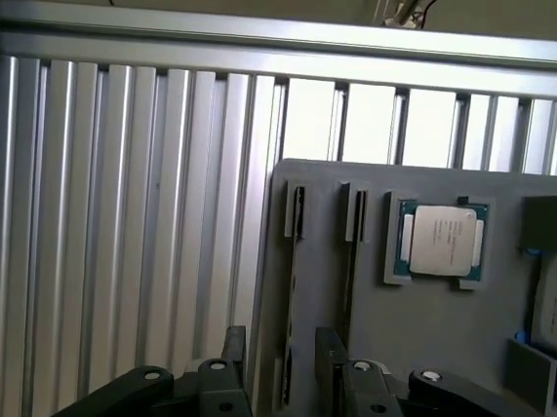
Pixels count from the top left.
* **the square silver processor chip located at <444, 229> width (real) (centimetres):** 4
* **3D dist the square silver processor chip located at <444, 229> to the grey parts holder located at <327, 253> (centimetres):** 7
